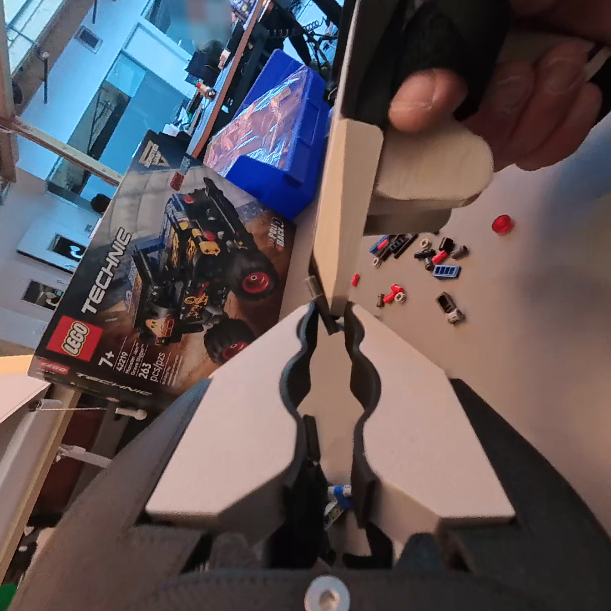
**From the surface at (114, 569), how far is the surface at (294, 587)? In inches, please.**
Around 1.1 inches.

**What's farther from the viewpoint: the surface at (459, 189) or the surface at (8, 518)?**
The surface at (8, 518).

**What depth does the camera see the surface at (294, 587) at? In inches, please.**
Around 1.8 inches.

